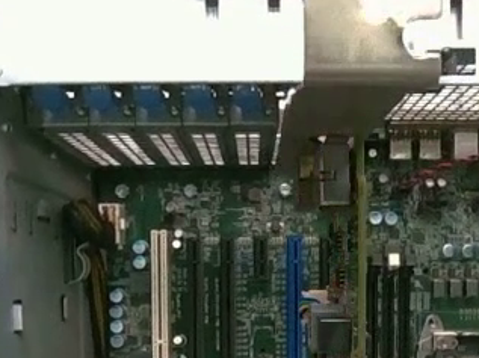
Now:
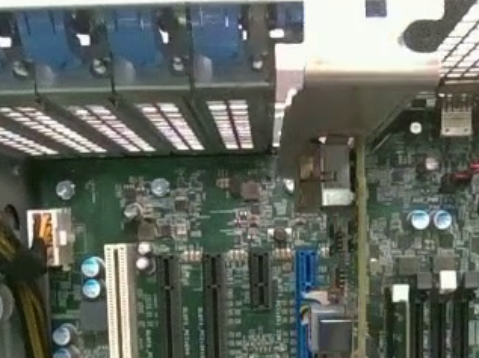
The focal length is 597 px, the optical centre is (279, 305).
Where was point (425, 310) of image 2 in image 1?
[379, 283]
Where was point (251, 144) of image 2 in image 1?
[257, 161]
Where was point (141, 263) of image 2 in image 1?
[176, 244]
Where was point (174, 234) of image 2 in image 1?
[199, 225]
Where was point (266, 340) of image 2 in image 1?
[264, 303]
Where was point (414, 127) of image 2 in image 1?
[372, 152]
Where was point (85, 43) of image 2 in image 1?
[167, 96]
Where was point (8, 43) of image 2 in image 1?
[119, 95]
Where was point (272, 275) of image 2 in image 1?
[270, 256]
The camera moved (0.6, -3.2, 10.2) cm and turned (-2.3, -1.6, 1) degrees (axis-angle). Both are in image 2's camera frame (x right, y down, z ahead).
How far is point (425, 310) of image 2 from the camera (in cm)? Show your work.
In image 1: (379, 283)
Lens distortion: small
Corrected for the turn = (379, 283) rotated by (2.3, 1.6, -1) degrees = (396, 257)
Shift in y = 257 - 310 = -53 px
Pixels from centre = 257 - 305 = -48 px
Depth = (focal length * move down - pixels from centre * move ahead) / shift = (597 * (-3.2) - (-48) * 10.2) / (-53) = (-1910.4 - (-489.6)) / (-53) = -1420.8 / (-53) = 26.8 cm
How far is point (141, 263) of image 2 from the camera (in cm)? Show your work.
In image 1: (176, 244)
Lens distortion: small
Corrected for the turn = (176, 244) rotated by (2.3, 1.6, -1) degrees = (191, 222)
Shift in x = 191 - 141 = 50 px
Pixels from centre = 191 - 279 = -88 px
Depth = (focal length * move right - pixels from centre * move ahead) / shift = (597 * 0.6 - (-88) * 10.2) / 50 = (358.2 - (-897.6)) / 50 = 1255.8 / 50 = 25.1 cm
